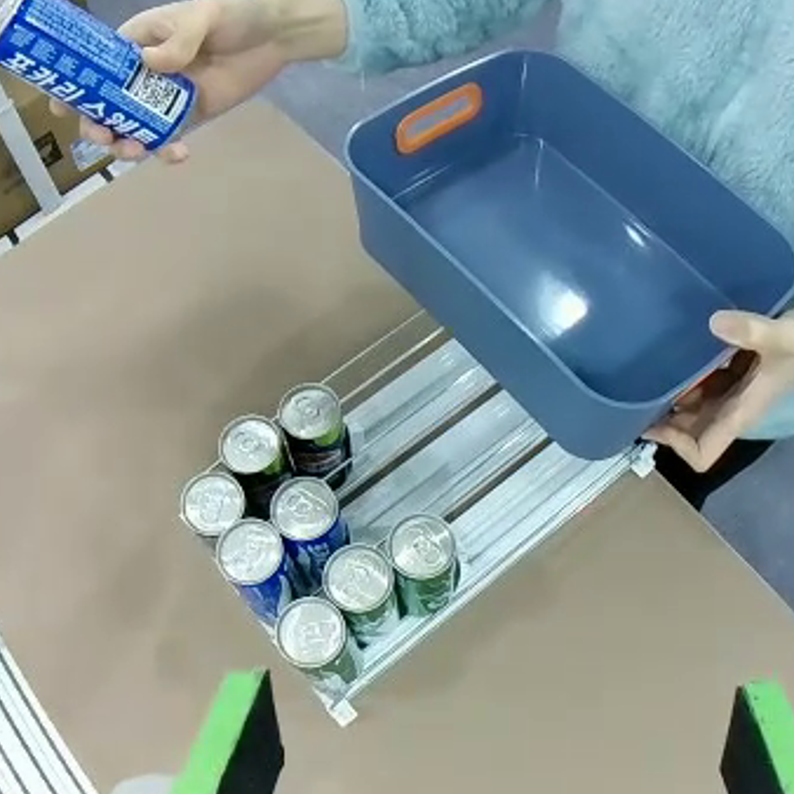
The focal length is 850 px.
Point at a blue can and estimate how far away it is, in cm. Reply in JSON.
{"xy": [45, 38], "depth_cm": 37.3}
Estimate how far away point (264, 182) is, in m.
0.931
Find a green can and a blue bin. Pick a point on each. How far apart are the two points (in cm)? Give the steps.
Green can: at (421, 546), depth: about 61.9 cm
Blue bin: at (562, 238), depth: about 63.7 cm
Offset across the image: about 25.7 cm
Depth offset = 63.7 - 61.9 = 1.8 cm
Straight-line distance = sqrt(offset across the image^2 + depth offset^2) = sqrt(25.7^2 + 1.8^2) = 25.8 cm
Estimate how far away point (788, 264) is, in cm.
54.9
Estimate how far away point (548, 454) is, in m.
0.802
